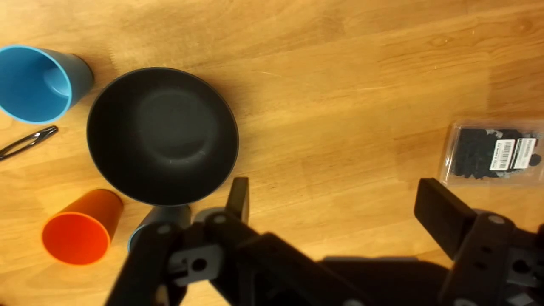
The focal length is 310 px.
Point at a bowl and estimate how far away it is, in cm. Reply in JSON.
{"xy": [161, 136], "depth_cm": 42.2}
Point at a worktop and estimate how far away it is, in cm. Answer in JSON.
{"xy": [339, 85], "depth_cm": 43.2}
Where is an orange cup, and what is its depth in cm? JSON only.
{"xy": [83, 227], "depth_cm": 43.4}
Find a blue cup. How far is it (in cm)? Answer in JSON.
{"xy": [46, 83], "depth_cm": 38.2}
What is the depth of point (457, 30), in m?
0.426
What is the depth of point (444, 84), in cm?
45.1
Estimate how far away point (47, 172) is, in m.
0.424
